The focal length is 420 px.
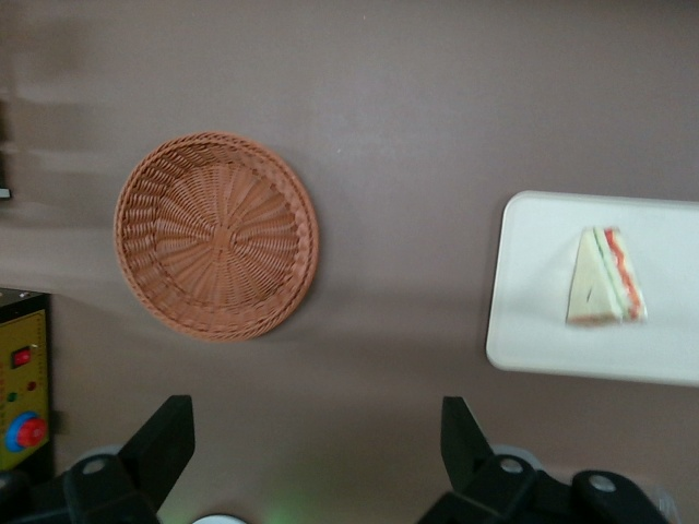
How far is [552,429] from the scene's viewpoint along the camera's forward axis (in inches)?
26.25

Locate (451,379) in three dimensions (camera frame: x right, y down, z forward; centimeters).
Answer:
(15.5, 17.5, 66.2)

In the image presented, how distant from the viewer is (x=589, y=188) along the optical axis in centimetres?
60.3

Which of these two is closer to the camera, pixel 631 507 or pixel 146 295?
pixel 631 507

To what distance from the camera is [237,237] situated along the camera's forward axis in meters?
0.628

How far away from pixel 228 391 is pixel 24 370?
29.9 cm

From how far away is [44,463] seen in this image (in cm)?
70.7

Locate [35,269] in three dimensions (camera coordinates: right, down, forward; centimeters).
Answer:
(-50.3, 0.2, 66.8)

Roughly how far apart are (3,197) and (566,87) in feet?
2.754

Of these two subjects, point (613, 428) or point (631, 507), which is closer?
point (631, 507)

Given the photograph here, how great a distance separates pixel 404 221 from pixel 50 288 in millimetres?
570

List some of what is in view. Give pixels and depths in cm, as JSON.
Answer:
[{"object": "tray", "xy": [546, 317], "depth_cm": 63.5}]

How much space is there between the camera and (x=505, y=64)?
1.912 feet

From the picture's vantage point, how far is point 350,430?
0.685 meters

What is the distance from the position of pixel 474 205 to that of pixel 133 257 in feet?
1.643

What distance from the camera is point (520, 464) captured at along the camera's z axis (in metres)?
0.103

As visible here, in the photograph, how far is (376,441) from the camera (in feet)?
2.251

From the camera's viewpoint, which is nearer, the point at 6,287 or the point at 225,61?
the point at 225,61
